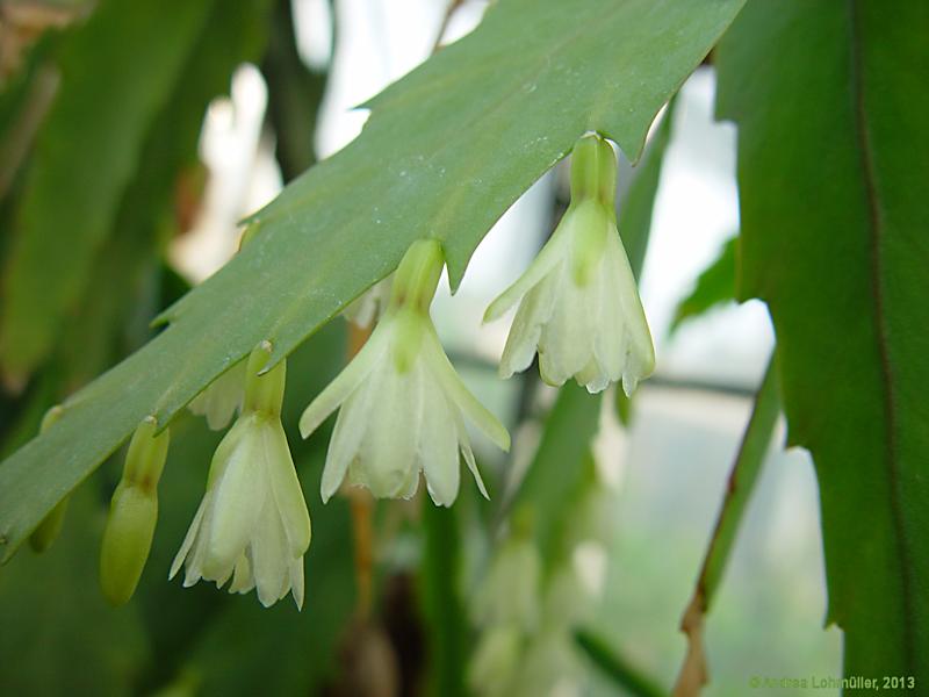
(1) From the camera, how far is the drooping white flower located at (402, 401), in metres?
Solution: About 0.101 metres.
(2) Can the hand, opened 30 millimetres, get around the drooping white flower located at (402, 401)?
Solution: Yes.
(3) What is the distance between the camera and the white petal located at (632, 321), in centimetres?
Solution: About 10.2 centimetres.
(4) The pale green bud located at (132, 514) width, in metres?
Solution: About 0.004 metres.
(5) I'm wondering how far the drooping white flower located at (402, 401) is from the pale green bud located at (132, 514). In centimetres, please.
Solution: About 2.3 centimetres.
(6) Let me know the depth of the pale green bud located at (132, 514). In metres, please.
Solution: About 0.107 metres.
